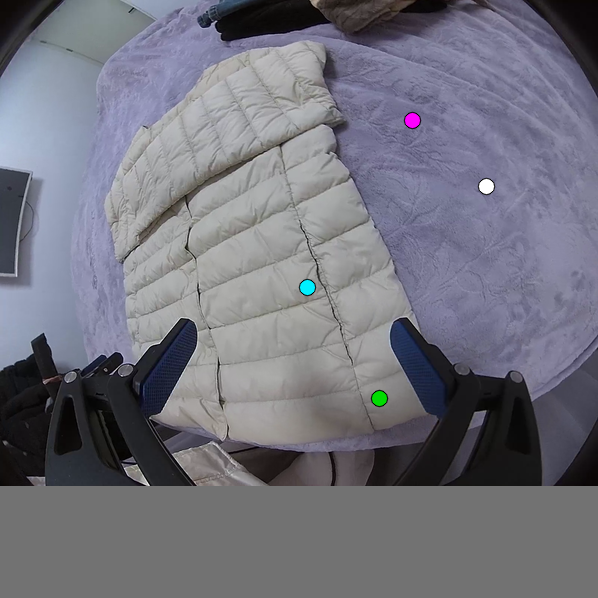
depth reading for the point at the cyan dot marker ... 17.1cm
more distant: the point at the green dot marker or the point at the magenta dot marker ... The point at the magenta dot marker
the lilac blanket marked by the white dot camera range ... 13.4cm
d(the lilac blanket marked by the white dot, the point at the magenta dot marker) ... 8.9cm
